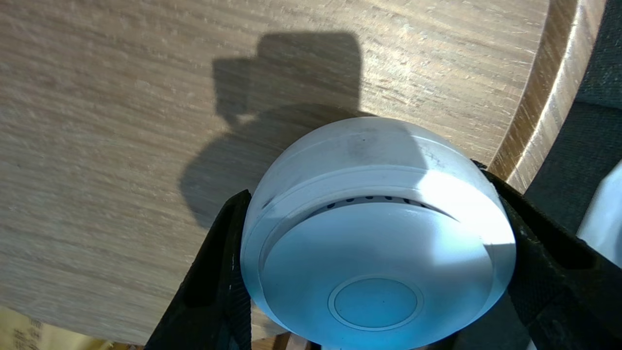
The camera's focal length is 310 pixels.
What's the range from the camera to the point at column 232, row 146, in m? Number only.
0.152

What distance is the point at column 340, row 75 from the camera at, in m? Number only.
0.141

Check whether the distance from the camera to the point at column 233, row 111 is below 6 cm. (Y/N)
N

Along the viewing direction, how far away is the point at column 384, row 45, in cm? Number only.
13.5

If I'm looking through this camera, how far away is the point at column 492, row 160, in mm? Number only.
150

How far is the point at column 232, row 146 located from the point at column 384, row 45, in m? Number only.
0.083

